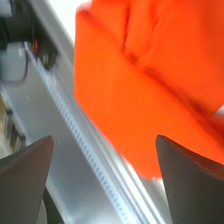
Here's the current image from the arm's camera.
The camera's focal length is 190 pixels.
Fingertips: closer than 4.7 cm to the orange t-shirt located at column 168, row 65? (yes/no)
No.
